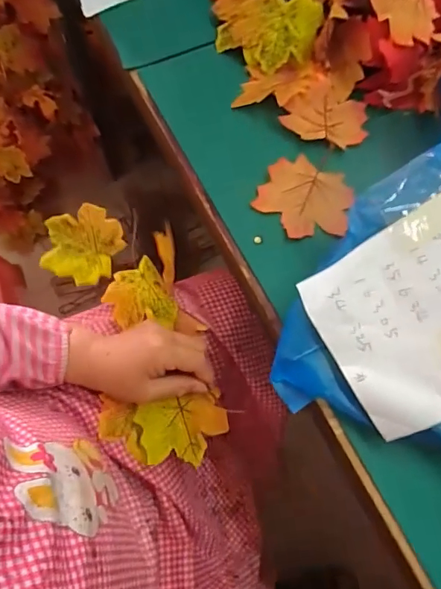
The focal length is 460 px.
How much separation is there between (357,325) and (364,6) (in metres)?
0.341

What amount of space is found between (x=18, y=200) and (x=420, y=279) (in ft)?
4.013

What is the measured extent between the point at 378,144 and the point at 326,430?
0.944ft

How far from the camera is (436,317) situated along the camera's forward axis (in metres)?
0.330

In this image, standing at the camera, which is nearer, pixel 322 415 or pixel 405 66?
pixel 322 415

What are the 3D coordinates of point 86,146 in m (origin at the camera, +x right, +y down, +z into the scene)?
(-0.365, -0.403, 1.250)

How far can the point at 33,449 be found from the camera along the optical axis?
0.326m

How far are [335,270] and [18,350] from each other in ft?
0.924

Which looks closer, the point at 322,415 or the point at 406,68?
the point at 322,415

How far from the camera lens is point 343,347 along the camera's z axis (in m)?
0.356

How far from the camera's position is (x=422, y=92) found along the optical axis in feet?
1.584

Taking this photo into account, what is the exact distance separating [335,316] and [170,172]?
99.1 cm

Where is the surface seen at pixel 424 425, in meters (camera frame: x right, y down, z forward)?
(0.149, 0.095, 0.333)

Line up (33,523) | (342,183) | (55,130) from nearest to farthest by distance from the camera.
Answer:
(33,523)
(342,183)
(55,130)

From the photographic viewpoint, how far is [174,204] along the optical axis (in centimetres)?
127.6

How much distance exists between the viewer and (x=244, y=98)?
1.583 feet

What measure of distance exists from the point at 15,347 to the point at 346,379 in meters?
0.284

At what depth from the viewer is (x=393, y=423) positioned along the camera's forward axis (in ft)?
1.121

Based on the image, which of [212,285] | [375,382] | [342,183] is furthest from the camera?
[212,285]

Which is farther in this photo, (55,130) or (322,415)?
(55,130)

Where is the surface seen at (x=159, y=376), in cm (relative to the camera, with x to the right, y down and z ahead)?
(-5.8, 7.8, 43.9)

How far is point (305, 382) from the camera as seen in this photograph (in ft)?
1.225

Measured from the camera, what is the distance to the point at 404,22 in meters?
0.441
